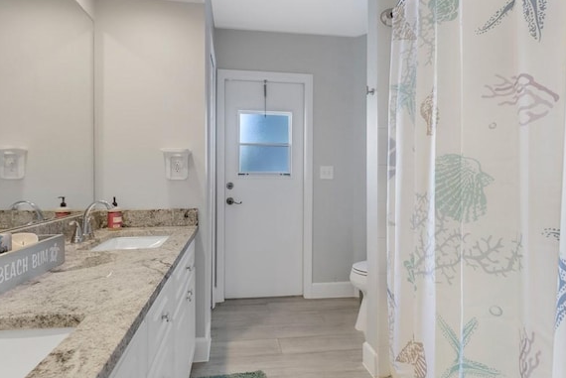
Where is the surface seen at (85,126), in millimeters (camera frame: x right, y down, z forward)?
(-1141, -361, 1723)

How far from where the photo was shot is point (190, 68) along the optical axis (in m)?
1.90

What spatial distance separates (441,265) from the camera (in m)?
1.04

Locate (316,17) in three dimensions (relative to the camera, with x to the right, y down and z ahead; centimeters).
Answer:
(27, -143, 255)

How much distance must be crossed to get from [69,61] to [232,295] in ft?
7.08

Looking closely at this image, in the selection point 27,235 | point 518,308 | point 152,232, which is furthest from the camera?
point 152,232

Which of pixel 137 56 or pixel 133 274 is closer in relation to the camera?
pixel 133 274

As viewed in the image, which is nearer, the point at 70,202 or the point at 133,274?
the point at 133,274

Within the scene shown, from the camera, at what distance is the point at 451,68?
1.02 meters

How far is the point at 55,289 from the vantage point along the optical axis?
2.60 ft

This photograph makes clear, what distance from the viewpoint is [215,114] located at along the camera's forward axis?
2697 millimetres

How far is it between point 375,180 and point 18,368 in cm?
163

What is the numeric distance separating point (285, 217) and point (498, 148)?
2.13 metres

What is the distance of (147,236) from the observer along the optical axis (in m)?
1.68

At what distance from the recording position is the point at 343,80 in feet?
9.53

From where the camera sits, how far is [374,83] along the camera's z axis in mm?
1759

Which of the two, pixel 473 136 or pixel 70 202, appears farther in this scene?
pixel 70 202

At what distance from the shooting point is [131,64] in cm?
186

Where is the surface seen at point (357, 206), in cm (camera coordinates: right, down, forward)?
(71, 17, 291)

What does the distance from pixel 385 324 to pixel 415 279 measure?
611mm

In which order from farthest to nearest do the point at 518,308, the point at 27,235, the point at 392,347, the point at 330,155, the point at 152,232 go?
the point at 330,155
the point at 152,232
the point at 392,347
the point at 27,235
the point at 518,308

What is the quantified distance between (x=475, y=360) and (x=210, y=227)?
162 centimetres

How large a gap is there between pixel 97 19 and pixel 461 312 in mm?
2383
